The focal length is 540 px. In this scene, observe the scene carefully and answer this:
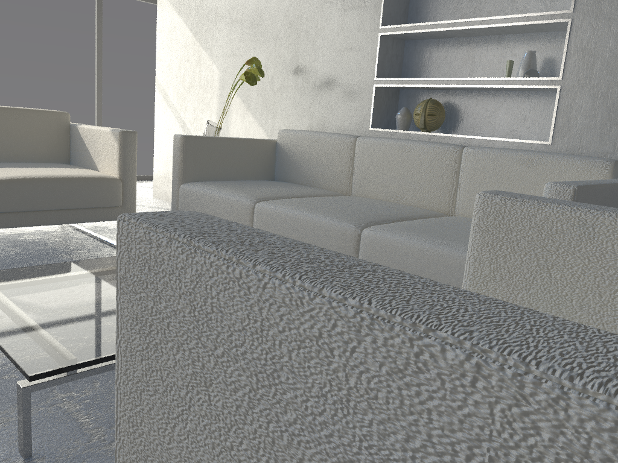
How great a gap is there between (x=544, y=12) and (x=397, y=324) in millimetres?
2252

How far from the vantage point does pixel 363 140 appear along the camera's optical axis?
2.54m

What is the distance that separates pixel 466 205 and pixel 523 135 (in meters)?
0.54

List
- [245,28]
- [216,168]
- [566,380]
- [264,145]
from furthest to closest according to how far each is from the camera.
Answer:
[245,28] → [264,145] → [216,168] → [566,380]

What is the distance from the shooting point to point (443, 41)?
8.82ft

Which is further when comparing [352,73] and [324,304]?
[352,73]

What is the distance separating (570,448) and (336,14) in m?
2.95

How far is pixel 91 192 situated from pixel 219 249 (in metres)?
2.32

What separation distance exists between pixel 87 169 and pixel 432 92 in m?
1.81

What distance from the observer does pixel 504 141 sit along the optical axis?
2.29 m

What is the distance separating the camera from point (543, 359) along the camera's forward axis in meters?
0.23

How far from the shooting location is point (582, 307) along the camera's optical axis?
0.83 meters

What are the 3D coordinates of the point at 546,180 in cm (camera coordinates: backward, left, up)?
(-195, -86, 19)

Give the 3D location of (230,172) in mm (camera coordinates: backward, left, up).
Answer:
(-2781, 409, 306)

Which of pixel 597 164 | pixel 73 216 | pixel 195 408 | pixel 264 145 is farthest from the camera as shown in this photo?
pixel 264 145

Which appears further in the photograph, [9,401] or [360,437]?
[9,401]

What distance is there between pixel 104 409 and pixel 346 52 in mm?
2223

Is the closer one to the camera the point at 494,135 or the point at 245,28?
the point at 494,135

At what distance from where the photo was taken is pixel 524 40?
241 cm

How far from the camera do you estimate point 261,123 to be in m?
3.40

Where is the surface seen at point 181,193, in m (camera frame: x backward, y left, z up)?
(-2.57, 0.61, 0.18)

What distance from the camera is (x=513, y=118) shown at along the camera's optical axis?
2469 mm

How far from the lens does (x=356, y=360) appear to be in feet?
0.96
